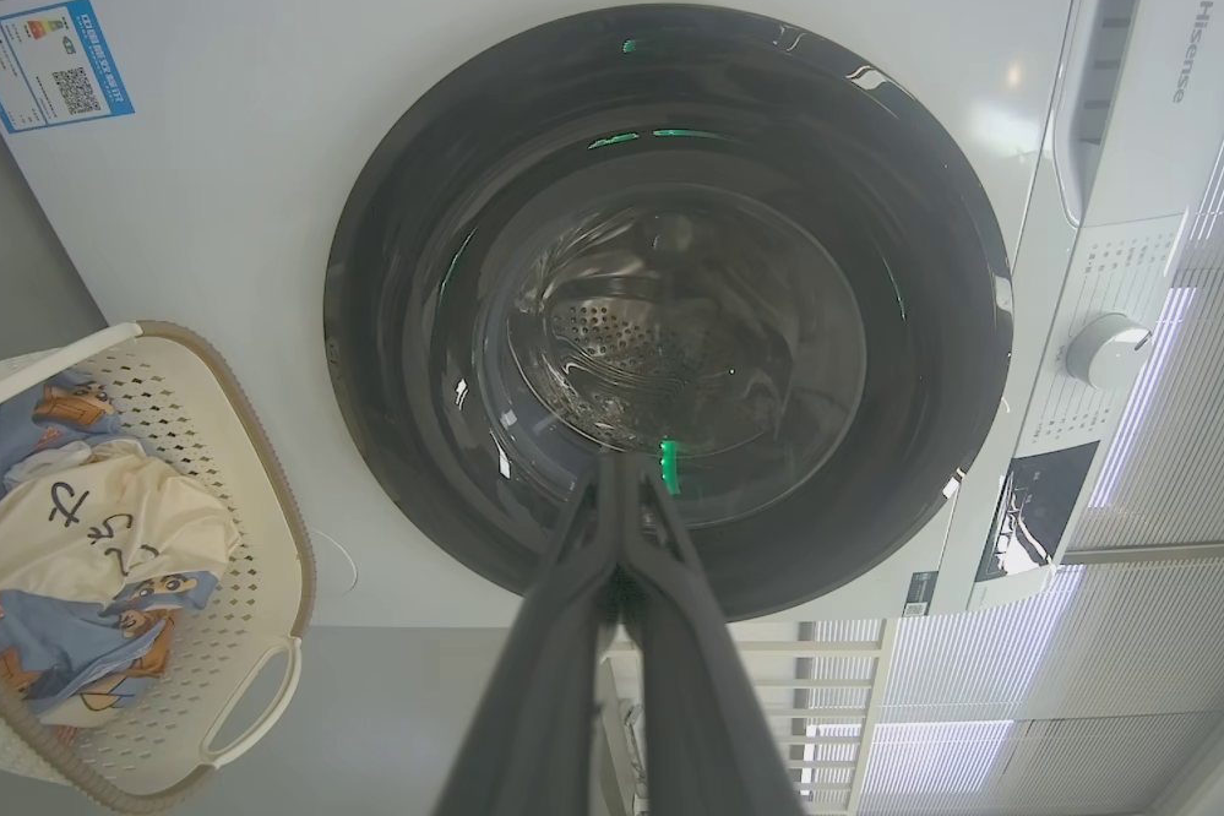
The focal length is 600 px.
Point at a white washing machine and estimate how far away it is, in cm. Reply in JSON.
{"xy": [255, 118], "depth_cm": 37.4}
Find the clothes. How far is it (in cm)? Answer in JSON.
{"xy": [86, 548], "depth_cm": 39.1}
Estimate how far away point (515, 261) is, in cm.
43.4
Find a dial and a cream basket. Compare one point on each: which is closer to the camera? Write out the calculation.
Dial: at (1102, 348), depth ≈ 42.6 cm
Cream basket: at (244, 620), depth ≈ 50.7 cm
Compare the depths: 42.6 < 50.7
Closer to the camera: dial
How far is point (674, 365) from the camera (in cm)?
51.7
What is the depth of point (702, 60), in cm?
32.6
